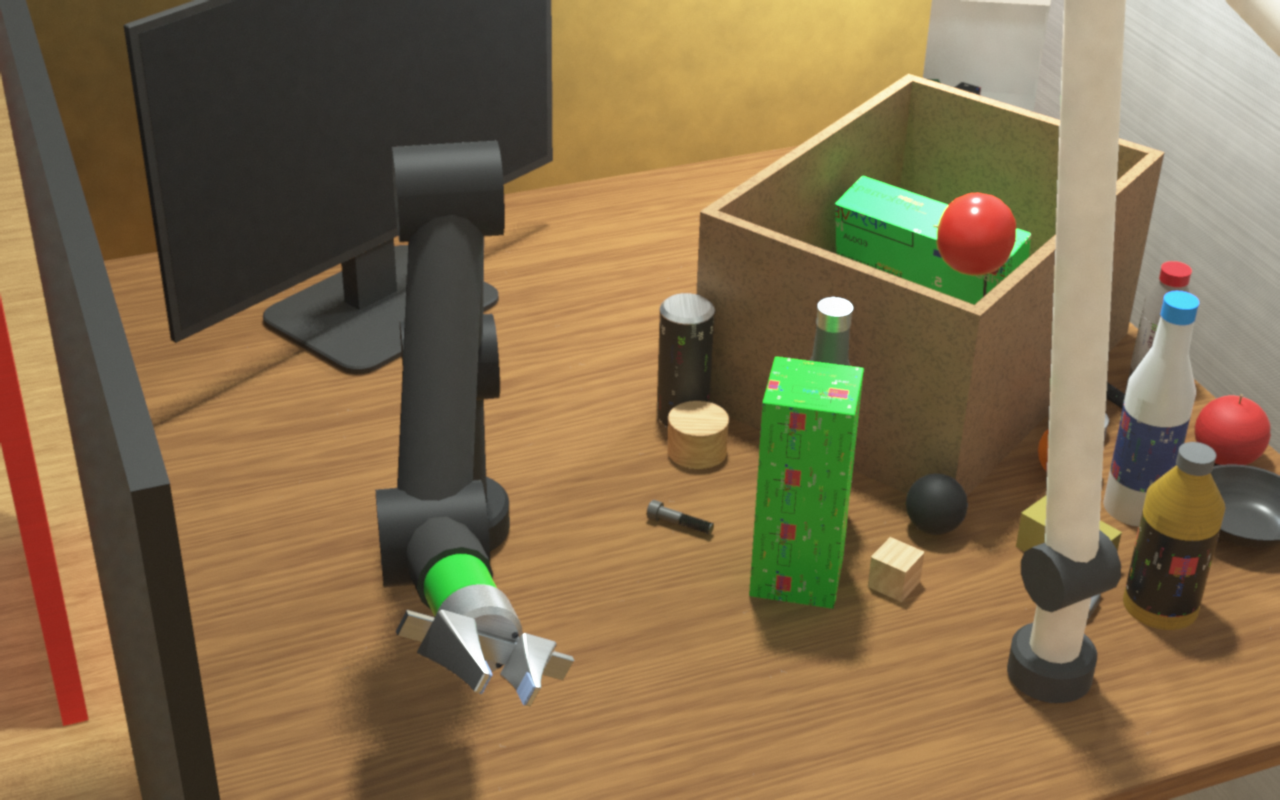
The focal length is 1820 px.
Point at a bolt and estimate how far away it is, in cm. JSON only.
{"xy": [677, 517], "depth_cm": 168.6}
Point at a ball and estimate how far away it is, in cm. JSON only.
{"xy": [936, 504], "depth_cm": 165.8}
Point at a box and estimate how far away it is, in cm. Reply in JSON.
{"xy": [804, 481], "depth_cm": 153.3}
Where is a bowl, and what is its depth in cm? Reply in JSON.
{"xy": [1249, 505], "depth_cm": 173.3}
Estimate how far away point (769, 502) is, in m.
1.553
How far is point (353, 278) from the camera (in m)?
1.958
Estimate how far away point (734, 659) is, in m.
1.550
